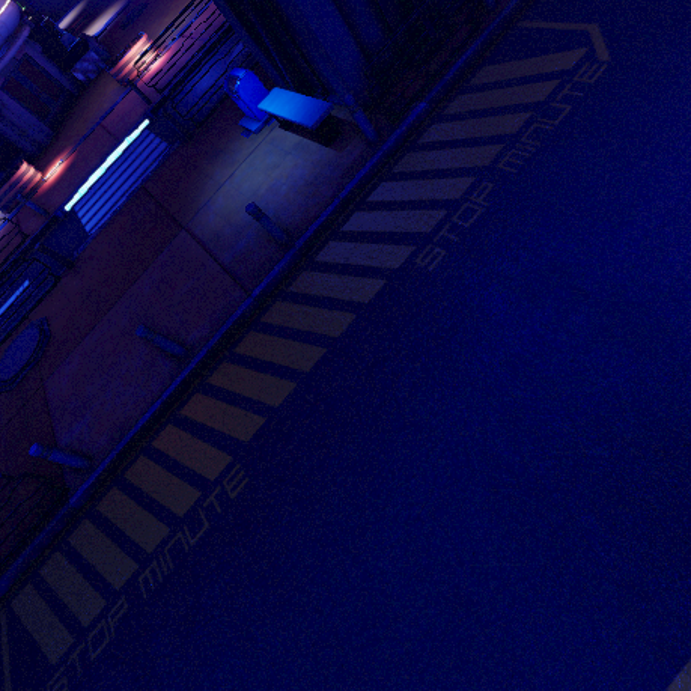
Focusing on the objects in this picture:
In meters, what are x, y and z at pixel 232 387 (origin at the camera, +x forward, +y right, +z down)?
(8.49, -1.95, 0.70)

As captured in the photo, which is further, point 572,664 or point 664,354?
point 664,354

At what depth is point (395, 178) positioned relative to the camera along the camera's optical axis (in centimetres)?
868

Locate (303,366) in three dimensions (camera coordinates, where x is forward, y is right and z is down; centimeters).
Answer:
(784, -67, 31)

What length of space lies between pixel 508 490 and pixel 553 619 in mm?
1225

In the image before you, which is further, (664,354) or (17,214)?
(17,214)

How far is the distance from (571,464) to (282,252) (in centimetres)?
617

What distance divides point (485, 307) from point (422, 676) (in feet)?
14.0

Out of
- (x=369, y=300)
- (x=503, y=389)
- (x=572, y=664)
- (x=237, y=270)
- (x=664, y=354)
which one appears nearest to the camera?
(x=572, y=664)

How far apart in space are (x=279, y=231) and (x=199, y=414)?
3.62 metres

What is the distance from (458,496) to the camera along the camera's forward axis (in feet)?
18.7

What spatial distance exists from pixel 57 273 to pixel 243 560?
1215 centimetres

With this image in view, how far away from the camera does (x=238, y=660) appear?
6273 mm

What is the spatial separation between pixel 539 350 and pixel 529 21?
6.88 meters

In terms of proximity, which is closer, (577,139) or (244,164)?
(577,139)

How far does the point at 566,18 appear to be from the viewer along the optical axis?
816 centimetres

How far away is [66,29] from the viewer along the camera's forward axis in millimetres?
35925

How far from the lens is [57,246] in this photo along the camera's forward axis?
1598 centimetres

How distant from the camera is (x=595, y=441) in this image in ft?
16.9

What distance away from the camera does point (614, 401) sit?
5.22m

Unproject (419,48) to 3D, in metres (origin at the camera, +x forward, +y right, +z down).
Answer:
(9.56, 1.54, -6.20)

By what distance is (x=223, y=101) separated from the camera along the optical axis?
1386 centimetres

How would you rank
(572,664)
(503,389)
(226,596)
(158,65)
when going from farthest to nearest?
1. (158,65)
2. (226,596)
3. (503,389)
4. (572,664)
